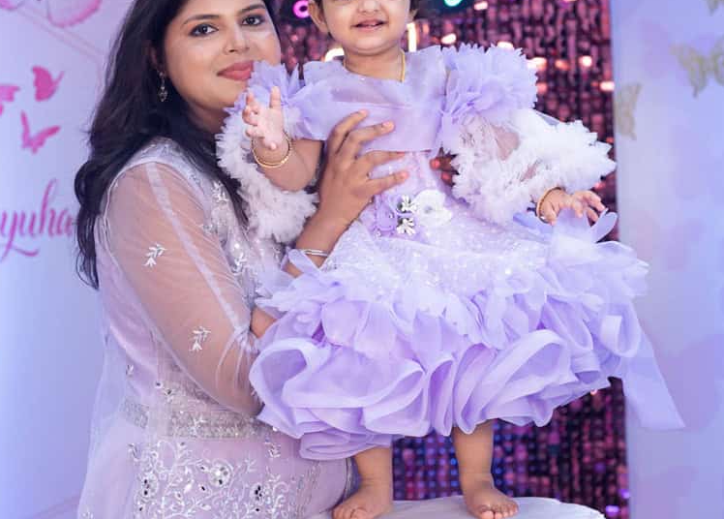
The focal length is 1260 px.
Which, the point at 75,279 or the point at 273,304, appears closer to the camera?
the point at 273,304

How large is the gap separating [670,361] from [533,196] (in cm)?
217

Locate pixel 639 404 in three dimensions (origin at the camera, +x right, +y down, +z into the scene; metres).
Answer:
(0.45, 0.23, 2.04)

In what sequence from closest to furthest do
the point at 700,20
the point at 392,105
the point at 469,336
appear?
1. the point at 469,336
2. the point at 392,105
3. the point at 700,20

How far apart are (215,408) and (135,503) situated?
0.66 ft

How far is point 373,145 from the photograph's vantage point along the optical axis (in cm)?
223

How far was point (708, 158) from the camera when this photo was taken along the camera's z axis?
13.6ft

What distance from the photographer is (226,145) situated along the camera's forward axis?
2202 millimetres

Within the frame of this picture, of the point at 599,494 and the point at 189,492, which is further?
the point at 599,494

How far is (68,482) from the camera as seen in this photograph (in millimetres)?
4204

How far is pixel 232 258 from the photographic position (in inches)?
84.5

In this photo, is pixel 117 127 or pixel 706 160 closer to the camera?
pixel 117 127

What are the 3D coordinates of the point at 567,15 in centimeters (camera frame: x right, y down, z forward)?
(69, -82, 415)

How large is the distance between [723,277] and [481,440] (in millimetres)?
2323

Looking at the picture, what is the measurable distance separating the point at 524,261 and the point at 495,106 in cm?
37

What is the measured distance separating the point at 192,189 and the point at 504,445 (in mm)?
2339

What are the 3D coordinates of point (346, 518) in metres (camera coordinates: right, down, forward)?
(-0.02, 0.42, 2.06)

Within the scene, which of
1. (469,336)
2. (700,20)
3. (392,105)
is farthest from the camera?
(700,20)

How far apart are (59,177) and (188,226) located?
2285 millimetres

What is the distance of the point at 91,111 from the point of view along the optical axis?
4.13 metres

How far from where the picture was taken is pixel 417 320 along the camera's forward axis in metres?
1.89

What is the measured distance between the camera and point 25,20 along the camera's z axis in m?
4.18

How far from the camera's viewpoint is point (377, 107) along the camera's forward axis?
226 cm
